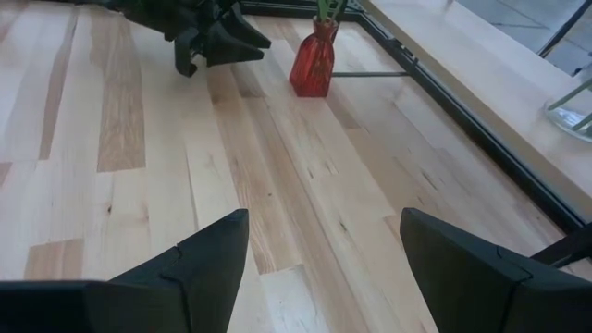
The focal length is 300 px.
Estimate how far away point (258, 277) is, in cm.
26.8
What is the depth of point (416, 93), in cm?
55.8
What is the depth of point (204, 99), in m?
0.420
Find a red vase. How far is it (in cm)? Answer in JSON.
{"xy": [311, 73], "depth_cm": 45.1}
